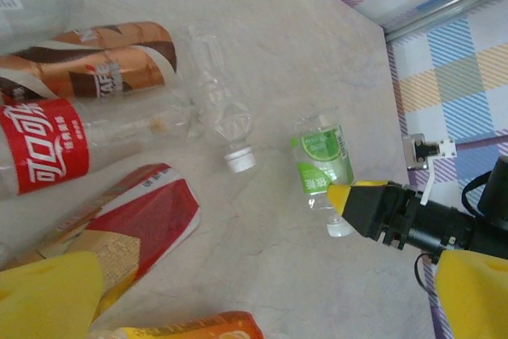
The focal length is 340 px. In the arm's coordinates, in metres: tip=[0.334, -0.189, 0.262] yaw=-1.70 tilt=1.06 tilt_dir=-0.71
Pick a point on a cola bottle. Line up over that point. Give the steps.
Cola bottle: pixel (49, 150)
Where the gripper would land: (48, 268)
Error right in the image ≈ -0.028 m
Error up in the image ≈ 0.074 m
Image right, in the arm's axes = (cos(yaw), sin(yaw)) = (cos(-1.70), sin(-1.70)) = (-0.129, -0.992)
Image up, in the arm's axes = (-sin(yaw), cos(yaw)) = (0.992, -0.129)
Move = error right * image right + error up * image up = -0.028 * (-0.129, -0.992) + 0.074 * (0.992, -0.129) = (0.077, 0.018) m
Target = tip + move = (0.334, -0.189) + (0.077, 0.018) = (0.411, -0.171) m
Length of the move = sqrt(0.077^2 + 0.018^2) = 0.079 m
Lined up already (within 0.02 m)? 0.079 >= 0.02, so no
